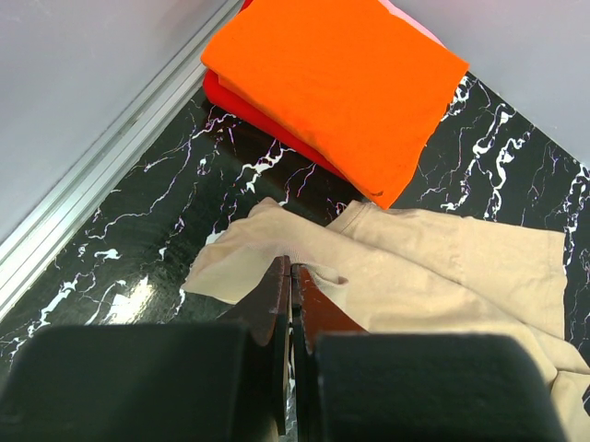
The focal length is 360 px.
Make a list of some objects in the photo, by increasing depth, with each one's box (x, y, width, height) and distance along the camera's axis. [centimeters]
- orange folded cloth: [202, 0, 265, 208], 35.3 cm
- red folded cloth: [203, 0, 141, 179], 37.7 cm

